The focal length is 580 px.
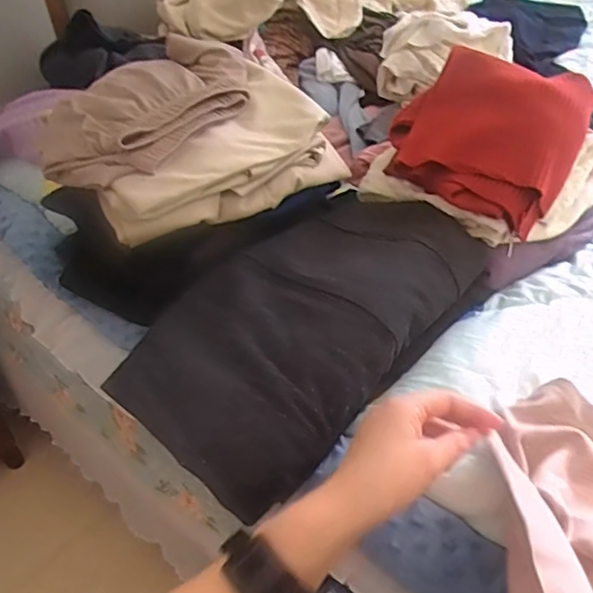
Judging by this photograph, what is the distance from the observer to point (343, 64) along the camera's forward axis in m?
1.04

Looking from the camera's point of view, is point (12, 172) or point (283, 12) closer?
point (12, 172)

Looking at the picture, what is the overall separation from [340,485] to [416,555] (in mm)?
128

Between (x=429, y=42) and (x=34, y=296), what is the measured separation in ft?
2.40

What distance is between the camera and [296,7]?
1.05 meters

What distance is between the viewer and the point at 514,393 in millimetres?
548

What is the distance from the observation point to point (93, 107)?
56.9 centimetres

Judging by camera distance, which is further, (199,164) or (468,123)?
(468,123)

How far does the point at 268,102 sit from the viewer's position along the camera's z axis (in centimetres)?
65.1

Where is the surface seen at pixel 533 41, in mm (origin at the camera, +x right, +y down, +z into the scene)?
(517, -558, 1267)

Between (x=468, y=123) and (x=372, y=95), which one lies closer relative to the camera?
(x=468, y=123)

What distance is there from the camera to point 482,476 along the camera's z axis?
1.558ft

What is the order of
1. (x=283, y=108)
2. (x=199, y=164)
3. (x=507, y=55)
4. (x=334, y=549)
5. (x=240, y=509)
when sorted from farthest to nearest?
(x=507, y=55) > (x=283, y=108) > (x=199, y=164) > (x=240, y=509) > (x=334, y=549)

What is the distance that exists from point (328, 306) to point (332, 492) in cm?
20.2

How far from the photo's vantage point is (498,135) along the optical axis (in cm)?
65.1

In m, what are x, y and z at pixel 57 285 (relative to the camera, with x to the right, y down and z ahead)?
(-0.308, -0.014, 0.747)

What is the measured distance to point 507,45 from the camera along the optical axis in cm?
99.9

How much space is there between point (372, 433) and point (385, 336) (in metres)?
0.14

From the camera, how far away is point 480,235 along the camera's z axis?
0.67 metres

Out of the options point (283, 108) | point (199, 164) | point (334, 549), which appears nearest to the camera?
point (334, 549)

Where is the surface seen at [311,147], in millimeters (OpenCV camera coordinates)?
(16, -169, 656)

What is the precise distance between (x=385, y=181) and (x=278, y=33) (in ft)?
1.50

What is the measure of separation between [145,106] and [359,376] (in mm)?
336
